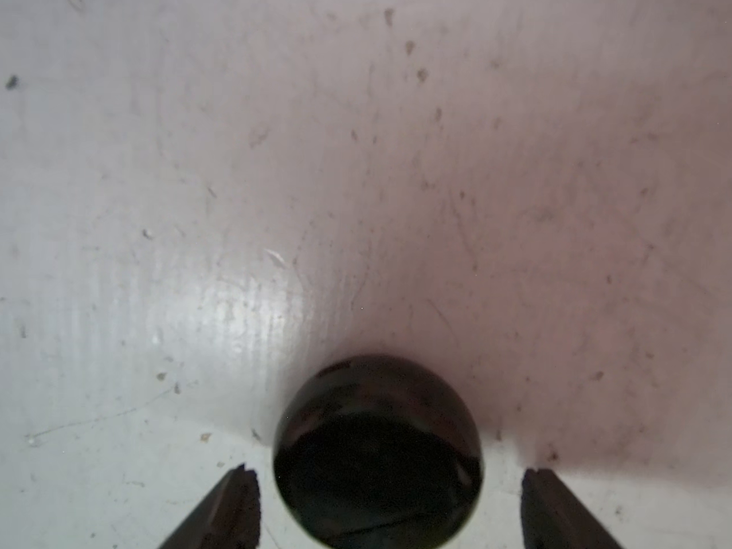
Operator: depth of the white tabletop at (103, 168)
A rough figure will do. Don't use digits.
Robot: eighty-nine millimetres
Operator: how far away is point (196, 247) from the camera in this shot
A rough figure will do. Don't use digits.
Robot: ninety-three millimetres
Operator: What distance is point (34, 12) from the camera at? A rough figure will do. Don't use digits.
Robot: eighty-one millimetres
Operator: Depth reading at point (617, 380)? A rough figure will do. Don't use digits.
Robot: eighty-eight millimetres
Operator: Next, the distance between the white tabletop at (103, 168) and point (480, 94). A rough figure will do. Don't use digits.
Robot: eighty-one millimetres
Operator: Depth ordering question: point (54, 336) in front of point (200, 71) relative to the camera? (Y/N)
Robot: N
